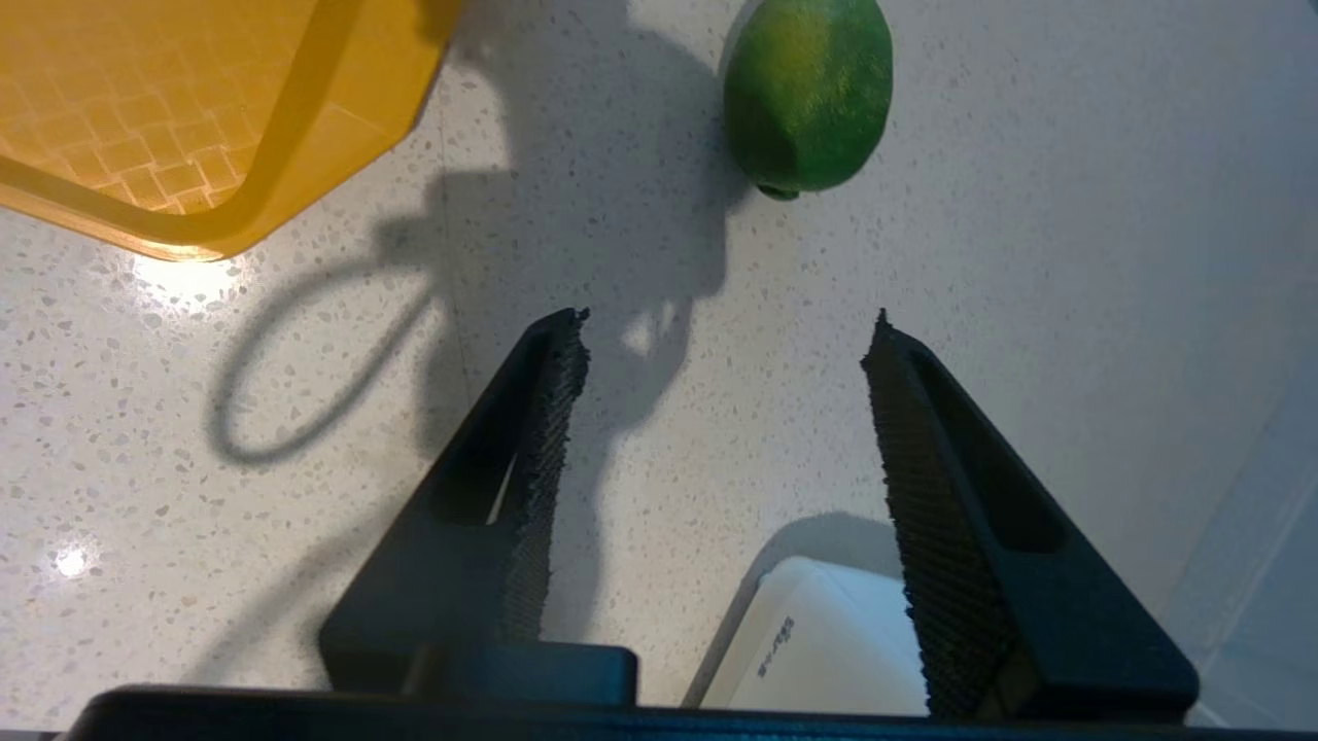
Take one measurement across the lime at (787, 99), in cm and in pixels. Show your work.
Actual span ≈ 6.4 cm
Edges: (724, 99), (891, 99)
Span in pixels = 891 − 724 = 167 px
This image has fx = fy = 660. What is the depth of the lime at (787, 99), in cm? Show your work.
Depth = focal length × actual span ÷ span in pixels = 660 × 6.4 ÷ 167 = 25.3 cm
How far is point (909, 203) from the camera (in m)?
0.345
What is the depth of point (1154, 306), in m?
0.466
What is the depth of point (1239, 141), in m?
0.451
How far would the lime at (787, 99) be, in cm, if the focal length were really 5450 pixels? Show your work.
Depth = focal length × actual span ÷ span in pixels = 5450 × 6.4 ÷ 167 = 208.9 cm
